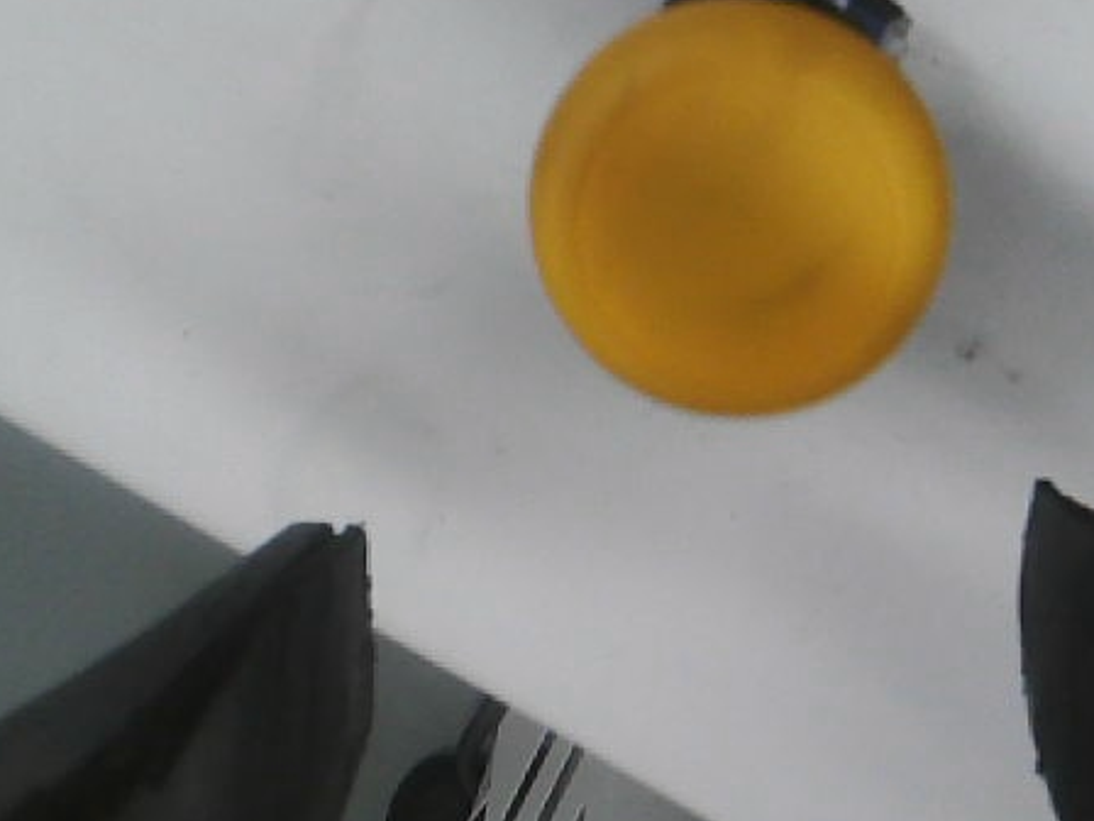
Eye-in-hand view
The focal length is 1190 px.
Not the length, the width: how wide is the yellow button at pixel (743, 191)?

Around 1.5 inches

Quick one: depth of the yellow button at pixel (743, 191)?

Around 4.1 inches

